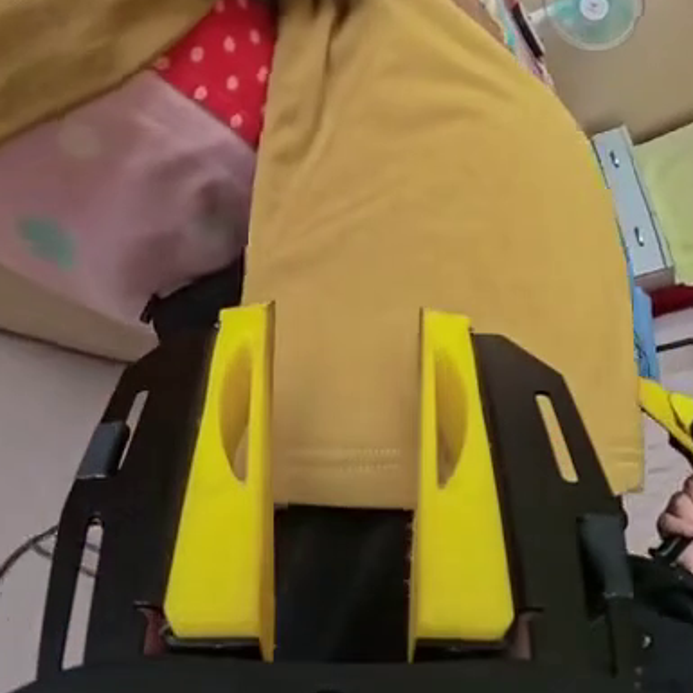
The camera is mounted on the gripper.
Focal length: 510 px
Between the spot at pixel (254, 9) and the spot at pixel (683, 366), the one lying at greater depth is the spot at pixel (683, 366).
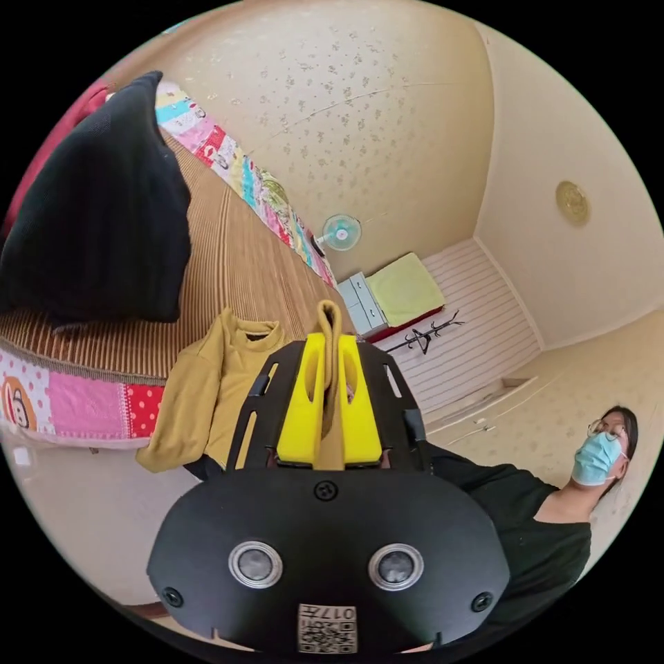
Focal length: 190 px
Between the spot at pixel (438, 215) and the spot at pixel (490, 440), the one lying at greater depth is the spot at pixel (438, 215).
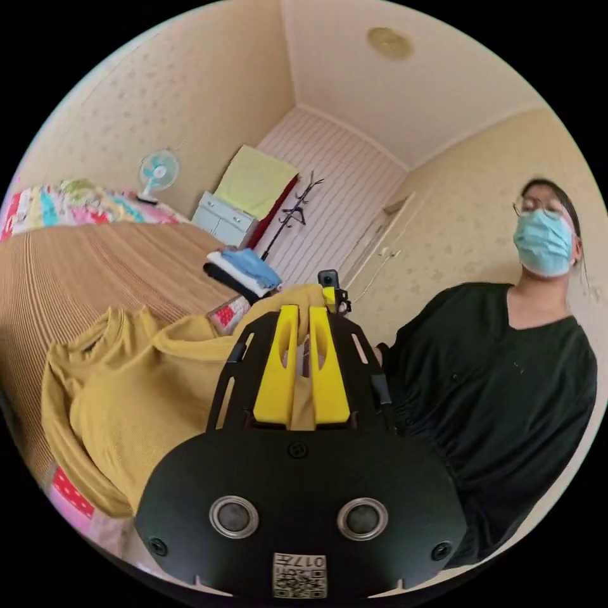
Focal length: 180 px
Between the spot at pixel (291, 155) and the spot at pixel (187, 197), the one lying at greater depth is the spot at pixel (291, 155).
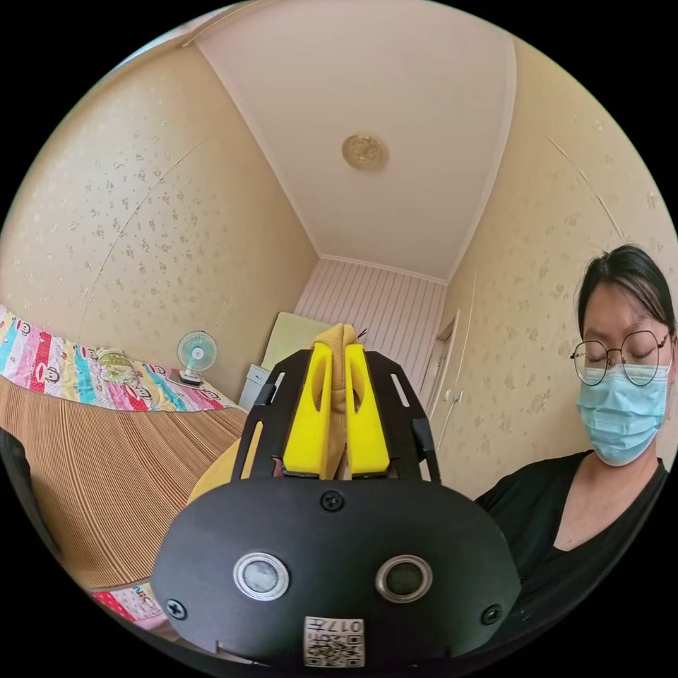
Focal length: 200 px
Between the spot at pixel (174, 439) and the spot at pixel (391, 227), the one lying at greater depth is the spot at pixel (391, 227).
